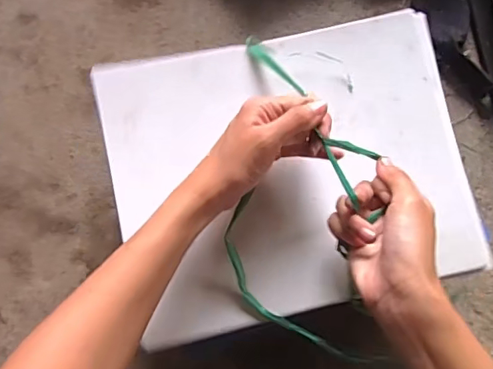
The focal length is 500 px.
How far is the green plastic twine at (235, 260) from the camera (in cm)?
38.6
